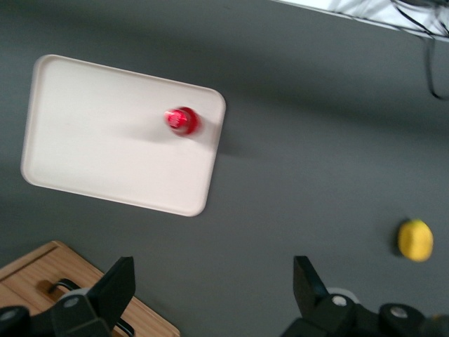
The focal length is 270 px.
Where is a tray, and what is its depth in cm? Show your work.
Location: (105, 133)
Endpoints: (27, 116), (216, 155)
Size in pixels = √((216 − 27)² + (155 − 116)²) = 193 px
Physical size ≈ 39.4 cm
Distance from the camera = focal length × physical size / size in pixels = 270 × 39.4 / 193 = 55.1 cm
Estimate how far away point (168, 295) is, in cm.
59.5
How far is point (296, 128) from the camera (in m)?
0.571
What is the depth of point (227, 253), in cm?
59.1
